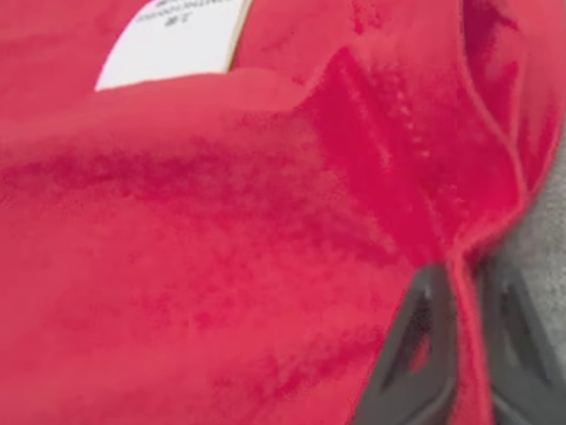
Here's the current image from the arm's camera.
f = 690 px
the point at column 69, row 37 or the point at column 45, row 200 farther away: The point at column 69, row 37.
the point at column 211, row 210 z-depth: 0.12 meters.
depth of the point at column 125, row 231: 0.12 meters.
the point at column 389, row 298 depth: 0.10 meters.
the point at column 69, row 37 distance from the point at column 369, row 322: 0.10 meters.
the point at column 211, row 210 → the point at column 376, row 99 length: 0.03 meters.
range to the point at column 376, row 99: 0.10 meters.
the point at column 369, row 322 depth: 0.10 meters.
